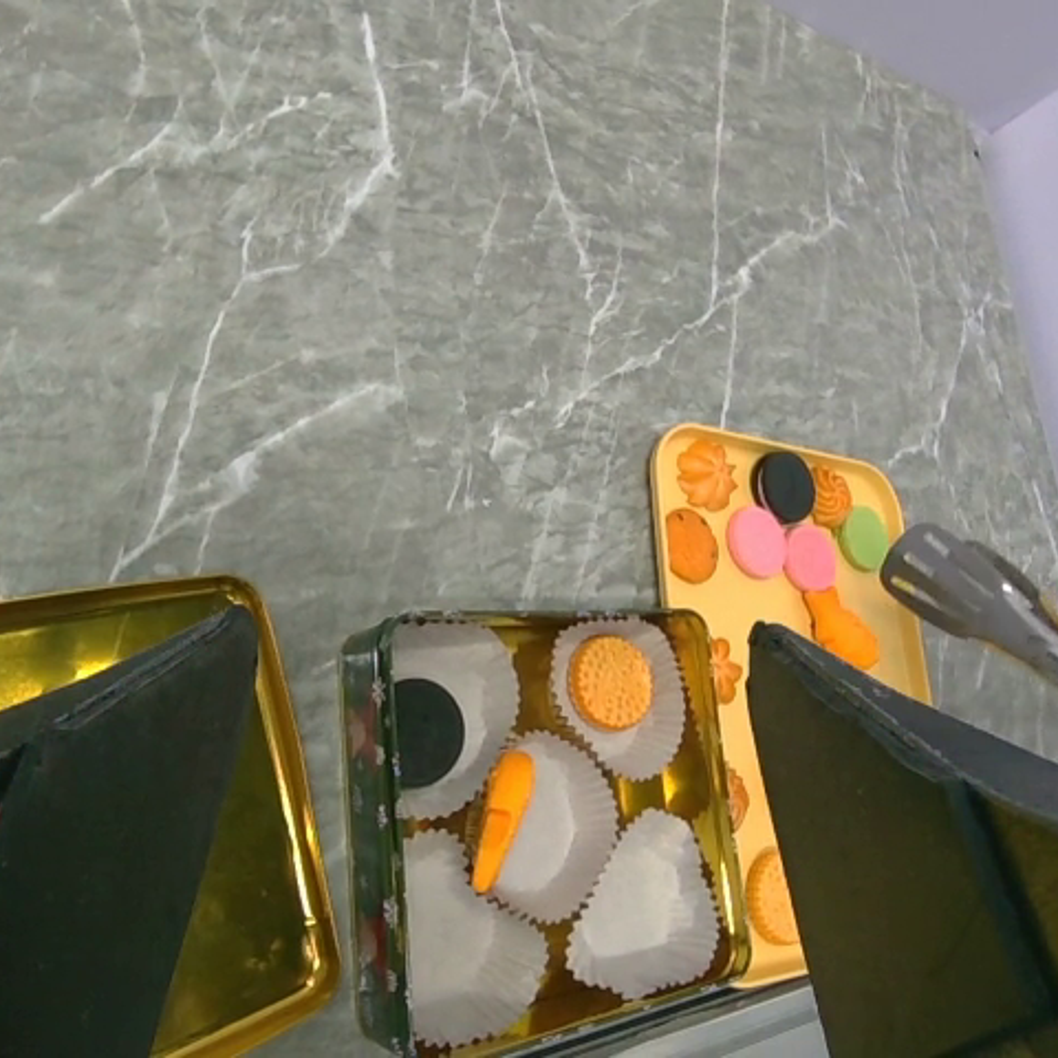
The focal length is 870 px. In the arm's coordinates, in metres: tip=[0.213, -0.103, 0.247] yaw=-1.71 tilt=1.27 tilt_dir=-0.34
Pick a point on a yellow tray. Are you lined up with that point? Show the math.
Yellow tray: pixel (258, 959)
Going straight down, the gripper lands at: (196, 741)
Error right in the picture ≈ 0.033 m
Error up in the picture ≈ -0.080 m
Picture right, in the arm's axes = (cos(yaw), sin(yaw)) = (cos(-1.71), sin(-1.71)) = (-0.139, -0.990)
Picture up, in the arm's axes = (-sin(yaw), cos(yaw)) = (0.990, -0.139)
Move = error right × picture right + error up × picture up = 0.033 × (-0.139, -0.990) + (-0.080) × (0.990, -0.139) = (-0.084, -0.022) m
Goal = tip + move = (0.213, -0.103) + (-0.084, -0.022) = (0.129, -0.125) m
Length of the move = √((-0.084)² + (-0.022)²) = 0.087 m
Lined up (within 0.02 m)? 0.087 ≥ 0.02, so no
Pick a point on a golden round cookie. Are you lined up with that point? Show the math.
Golden round cookie: pixel (611, 677)
Going straight down, the gripper lands at: (196, 741)
Error right in the picture ≈ 0.189 m
Error up in the picture ≈ 0.043 m
Picture right, in the arm's axes = (cos(yaw), sin(yaw)) = (cos(-1.71), sin(-1.71)) = (-0.139, -0.990)
Picture up, in the arm's axes = (-sin(yaw), cos(yaw)) = (0.990, -0.139)
Move = error right × picture right + error up × picture up = 0.189 × (-0.139, -0.990) + 0.043 × (0.990, -0.139) = (0.016, -0.193) m
Goal = tip + move = (0.213, -0.103) + (0.016, -0.193) = (0.229, -0.296) m
Length of the move = √(0.016² + (-0.193)²) = 0.194 m
Lined up (within 0.02 m)? 0.194 ≥ 0.02, so no
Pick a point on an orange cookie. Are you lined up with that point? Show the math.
Orange cookie: pixel (691, 534)
Going straight down, the gripper lands at: (196, 741)
Error right in the picture ≈ 0.253 m
Error up in the picture ≈ 0.133 m
Picture right, in the arm's axes = (cos(yaw), sin(yaw)) = (cos(-1.71), sin(-1.71)) = (-0.139, -0.990)
Picture up, in the arm's axes = (-sin(yaw), cos(yaw)) = (0.990, -0.139)
Move = error right × picture right + error up × picture up = 0.253 × (-0.139, -0.990) + 0.133 × (0.990, -0.139) = (0.097, -0.269) m
Goal = tip + move = (0.213, -0.103) + (0.097, -0.269) = (0.310, -0.372) m
Length of the move = √(0.097² + (-0.269)²) = 0.286 m
Lined up (within 0.02 m)? 0.286 ≥ 0.02, so no
